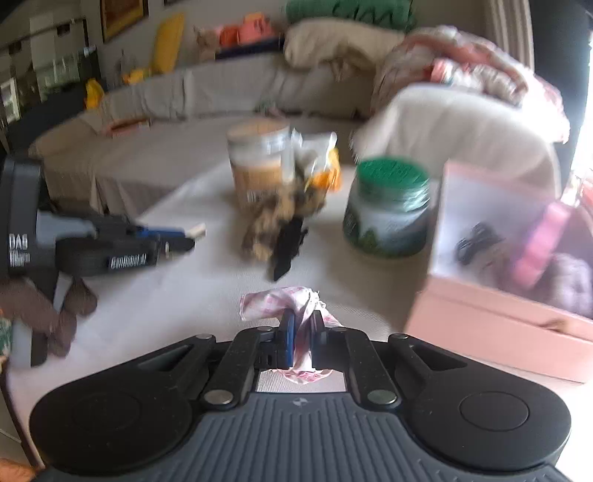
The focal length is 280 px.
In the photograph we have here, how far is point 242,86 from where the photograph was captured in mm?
1030

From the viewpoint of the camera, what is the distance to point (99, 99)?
1.489 m

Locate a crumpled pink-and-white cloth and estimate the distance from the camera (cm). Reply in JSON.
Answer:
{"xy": [267, 302], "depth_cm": 12.7}

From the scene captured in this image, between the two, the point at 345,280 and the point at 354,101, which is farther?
the point at 354,101

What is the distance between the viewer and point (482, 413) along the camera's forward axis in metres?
0.044

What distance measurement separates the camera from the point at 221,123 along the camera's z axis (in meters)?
0.980

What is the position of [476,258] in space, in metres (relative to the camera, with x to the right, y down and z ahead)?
(0.180, 0.007, 0.243)

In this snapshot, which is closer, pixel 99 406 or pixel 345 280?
pixel 99 406

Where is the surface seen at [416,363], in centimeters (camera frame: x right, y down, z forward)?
(3.2, 3.1, 6.7)

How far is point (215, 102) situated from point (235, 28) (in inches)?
16.52

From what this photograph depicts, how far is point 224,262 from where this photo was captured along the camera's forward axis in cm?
27.2

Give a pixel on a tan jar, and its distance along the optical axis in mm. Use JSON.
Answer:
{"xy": [256, 167], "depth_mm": 279}

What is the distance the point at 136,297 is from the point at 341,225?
0.758 feet

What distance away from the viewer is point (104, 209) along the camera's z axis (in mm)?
909

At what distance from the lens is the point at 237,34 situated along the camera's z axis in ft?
3.181

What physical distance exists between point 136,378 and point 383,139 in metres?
0.400

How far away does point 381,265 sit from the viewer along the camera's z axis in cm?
25.2

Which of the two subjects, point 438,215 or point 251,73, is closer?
point 438,215

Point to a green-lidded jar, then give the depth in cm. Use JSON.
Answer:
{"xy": [389, 208], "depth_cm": 21.5}

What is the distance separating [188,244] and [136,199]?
669 mm

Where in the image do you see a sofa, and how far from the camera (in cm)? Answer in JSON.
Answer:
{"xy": [185, 93], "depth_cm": 116.5}

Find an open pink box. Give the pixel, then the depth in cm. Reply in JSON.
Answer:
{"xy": [482, 308], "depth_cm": 14.3}
